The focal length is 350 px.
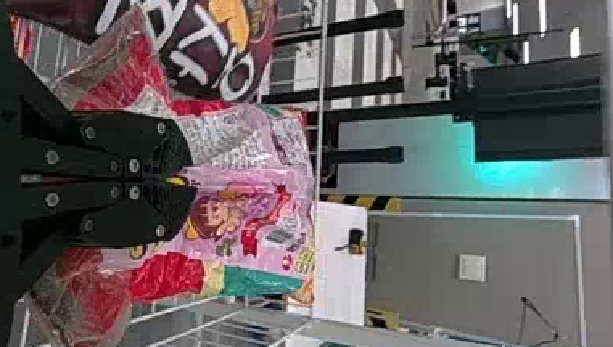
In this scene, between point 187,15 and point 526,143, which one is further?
point 526,143

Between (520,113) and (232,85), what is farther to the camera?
(520,113)

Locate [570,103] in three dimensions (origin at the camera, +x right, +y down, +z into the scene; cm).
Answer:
(78.9, -20.9, 102.3)

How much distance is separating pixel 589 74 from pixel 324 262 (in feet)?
3.204

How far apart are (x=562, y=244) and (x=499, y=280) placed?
31.7cm

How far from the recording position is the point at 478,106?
1.119 meters

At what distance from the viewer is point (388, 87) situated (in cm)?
158.8

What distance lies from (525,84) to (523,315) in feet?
3.538

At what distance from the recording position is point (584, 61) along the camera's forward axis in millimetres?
1059

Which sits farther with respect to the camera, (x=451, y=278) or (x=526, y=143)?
(x=451, y=278)

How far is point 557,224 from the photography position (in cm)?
157.5

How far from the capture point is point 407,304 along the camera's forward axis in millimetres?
1823

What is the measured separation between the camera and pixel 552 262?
61.41 inches

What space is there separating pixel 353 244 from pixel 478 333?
1041 mm

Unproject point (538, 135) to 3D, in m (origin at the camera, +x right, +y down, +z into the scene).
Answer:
(0.734, -0.120, 1.086)

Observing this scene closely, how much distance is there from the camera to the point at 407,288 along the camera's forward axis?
6.035 feet

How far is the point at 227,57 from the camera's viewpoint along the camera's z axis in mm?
295
